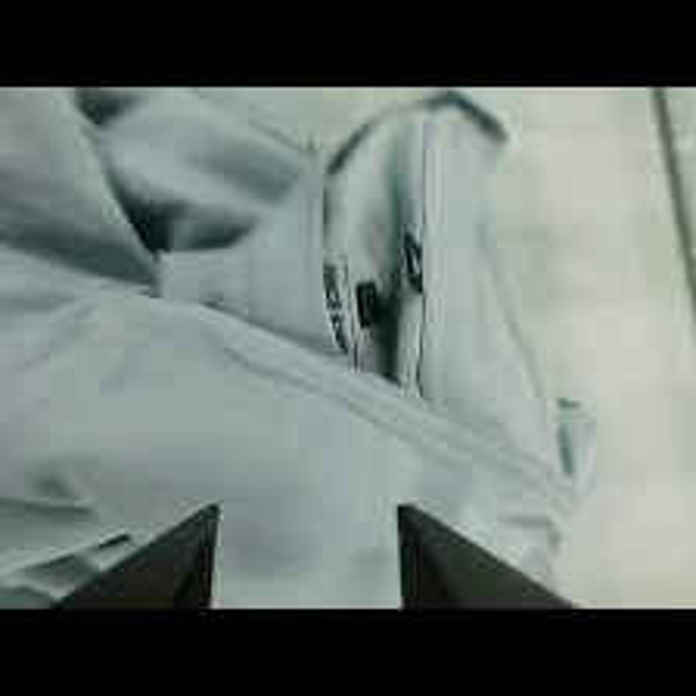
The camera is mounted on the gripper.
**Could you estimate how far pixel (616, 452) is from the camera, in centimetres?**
31.2 centimetres

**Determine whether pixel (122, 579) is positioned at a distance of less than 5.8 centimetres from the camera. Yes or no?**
no

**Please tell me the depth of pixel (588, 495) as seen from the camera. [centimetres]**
30.7 centimetres

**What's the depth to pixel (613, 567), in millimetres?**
308 millimetres

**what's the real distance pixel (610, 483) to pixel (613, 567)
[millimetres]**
36 millimetres

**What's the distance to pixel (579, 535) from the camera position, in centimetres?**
30.5 centimetres

